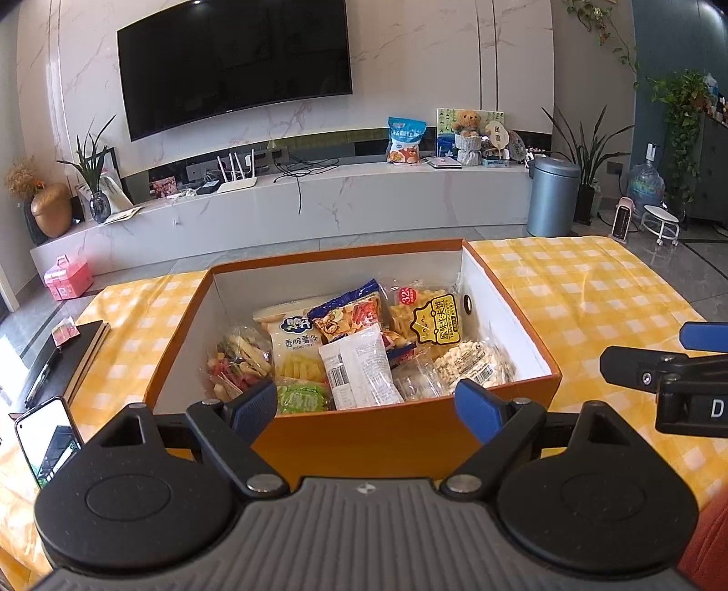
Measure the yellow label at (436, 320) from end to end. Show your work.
Actual span: about 5.1 cm
Edges: (410, 326), (457, 317)
Apparent span = sqrt((457 - 410)^2 + (326 - 317)^2) = 48 px
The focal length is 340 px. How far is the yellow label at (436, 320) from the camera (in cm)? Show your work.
Distance = focal length * actual span / apparent span = 340 * 5.1 / 48 = 36.1 cm
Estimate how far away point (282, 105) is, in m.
1.482
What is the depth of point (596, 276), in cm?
50.5
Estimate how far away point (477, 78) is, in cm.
145.9
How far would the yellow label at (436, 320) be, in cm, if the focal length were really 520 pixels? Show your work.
Distance = focal length * actual span / apparent span = 520 * 5.1 / 48 = 55.2 cm
